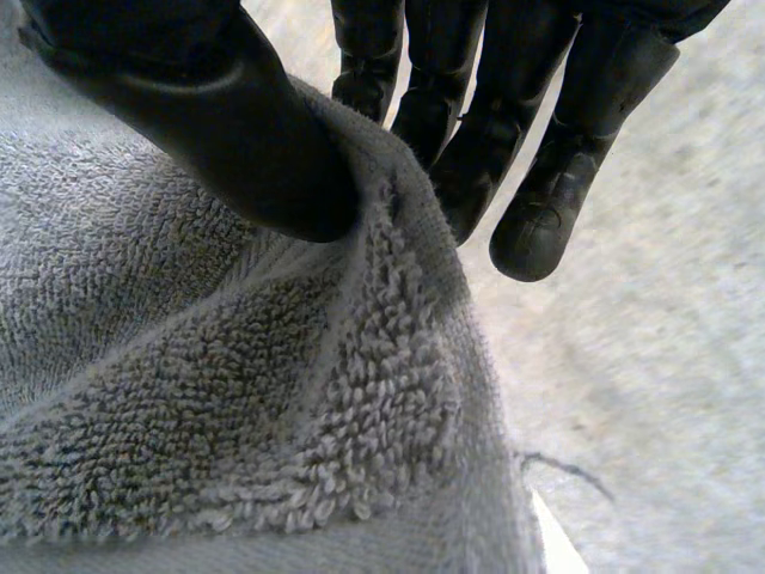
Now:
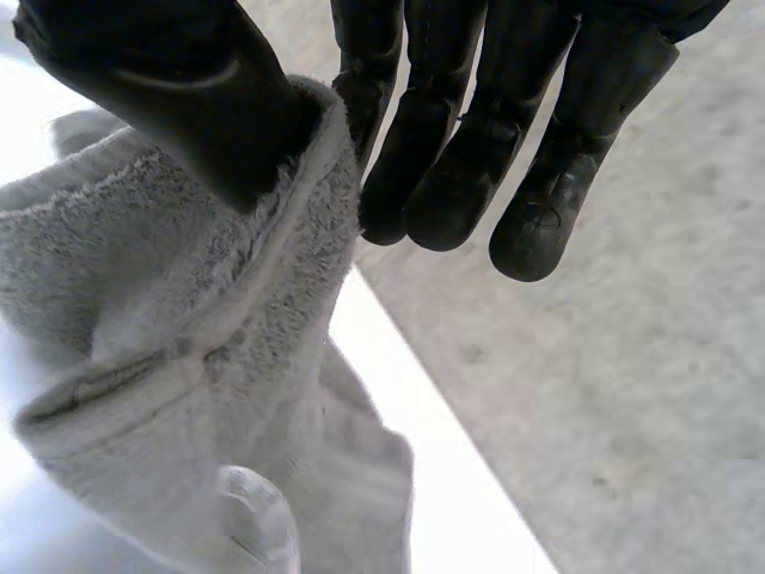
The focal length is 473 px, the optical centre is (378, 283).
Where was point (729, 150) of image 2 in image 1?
[702, 131]
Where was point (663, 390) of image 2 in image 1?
[635, 350]
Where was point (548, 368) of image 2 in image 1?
[535, 330]
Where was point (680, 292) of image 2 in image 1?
[652, 263]
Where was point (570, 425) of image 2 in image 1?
[554, 379]
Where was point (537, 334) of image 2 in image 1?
[526, 299]
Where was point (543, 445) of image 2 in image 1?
[530, 396]
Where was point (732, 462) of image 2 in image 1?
[690, 411]
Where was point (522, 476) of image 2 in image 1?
[513, 422]
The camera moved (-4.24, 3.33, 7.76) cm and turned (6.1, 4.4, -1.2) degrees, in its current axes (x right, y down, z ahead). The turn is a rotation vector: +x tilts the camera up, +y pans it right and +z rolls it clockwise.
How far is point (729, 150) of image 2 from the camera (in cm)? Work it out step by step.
Match in image 1: (702, 131)
Lens distortion: small
Without the rotation = (702, 131) rotated by (-6.1, -4.4, 1.2) degrees = (646, 197)
Parallax in x = 646 - 729 = -83 px
Pixels from centre = 646 - 378 = 268 px
Depth = (focal length * move right - pixels from centre * move ahead) / parallax = (473 * (-4.24) - 268 * 7.76) / (-83) = (-2005.52 - 2079.68) / (-83) = -4085.2 / (-83) = 49.2 cm
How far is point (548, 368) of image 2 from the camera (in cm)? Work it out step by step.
Match in image 1: (535, 330)
Lens distortion: small
Without the rotation = (535, 330) rotated by (-6.1, -4.4, 1.2) degrees = (496, 383)
Parallax in x = 496 - 548 = -52 px
Pixels from centre = 496 - 378 = 118 px
Depth = (focal length * move right - pixels from centre * move ahead) / parallax = (473 * (-4.24) - 118 * 7.76) / (-52) = (-2005.52 - 915.68) / (-52) = -2921.2 / (-52) = 56.2 cm
